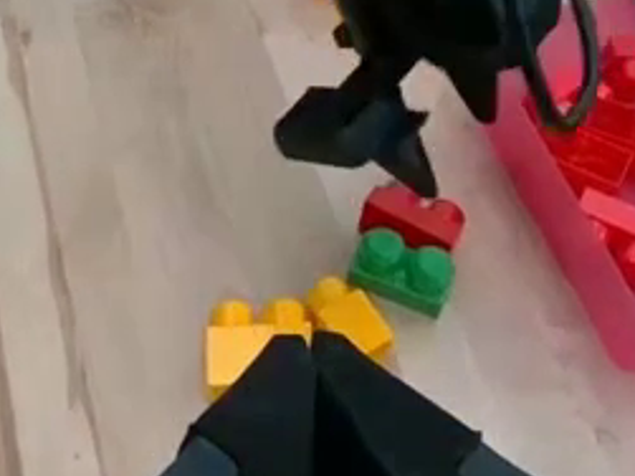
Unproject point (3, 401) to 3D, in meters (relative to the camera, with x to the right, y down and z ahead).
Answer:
(-0.193, 0.100, 0.488)

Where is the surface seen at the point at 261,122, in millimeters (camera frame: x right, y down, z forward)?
(-42, -85, 605)

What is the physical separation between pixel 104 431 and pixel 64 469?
3.1 centimetres

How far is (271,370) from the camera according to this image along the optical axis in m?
0.091

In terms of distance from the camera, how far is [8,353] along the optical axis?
50.3cm

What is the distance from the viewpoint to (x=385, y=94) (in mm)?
385

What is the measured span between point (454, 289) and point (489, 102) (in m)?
0.130

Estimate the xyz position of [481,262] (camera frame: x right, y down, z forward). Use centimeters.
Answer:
(10.7, 1.6, 55.3)

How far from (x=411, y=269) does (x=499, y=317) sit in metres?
0.068

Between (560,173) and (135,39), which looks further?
(135,39)

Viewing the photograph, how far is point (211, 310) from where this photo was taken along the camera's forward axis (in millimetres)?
524

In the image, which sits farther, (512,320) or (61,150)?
(61,150)

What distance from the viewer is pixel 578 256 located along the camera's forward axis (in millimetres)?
523

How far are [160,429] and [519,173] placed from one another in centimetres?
29.1

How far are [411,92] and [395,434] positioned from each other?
0.569 metres

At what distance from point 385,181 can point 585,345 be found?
16.9 cm

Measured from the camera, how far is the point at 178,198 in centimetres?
56.8

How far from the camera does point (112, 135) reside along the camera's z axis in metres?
0.593

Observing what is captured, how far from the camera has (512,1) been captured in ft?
1.109

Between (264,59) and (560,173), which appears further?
(264,59)

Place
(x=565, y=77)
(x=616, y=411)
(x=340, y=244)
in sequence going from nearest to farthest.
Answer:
(x=616, y=411) < (x=340, y=244) < (x=565, y=77)

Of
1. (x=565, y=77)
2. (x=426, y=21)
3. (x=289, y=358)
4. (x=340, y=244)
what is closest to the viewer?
(x=289, y=358)

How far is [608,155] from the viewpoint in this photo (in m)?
0.558
